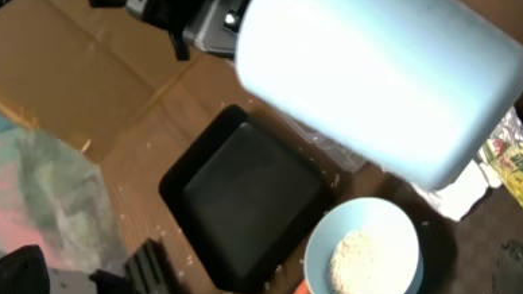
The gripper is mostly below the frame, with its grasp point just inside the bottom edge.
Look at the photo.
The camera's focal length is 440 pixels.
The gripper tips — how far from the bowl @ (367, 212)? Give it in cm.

37.6

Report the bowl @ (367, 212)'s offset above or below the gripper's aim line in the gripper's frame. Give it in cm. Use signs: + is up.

-20.3

